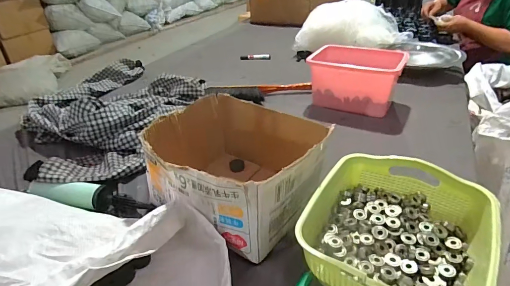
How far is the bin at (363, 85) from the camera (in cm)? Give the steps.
Edges: (306, 58), (408, 58)
True span ~ 31.1 cm
Span in the image = 408 - 306 = 102 px
Focal length ~ 330 px
Distance from the camera = focal length * true span / span in the image = 330 * 31.1 / 102 = 100.6 cm
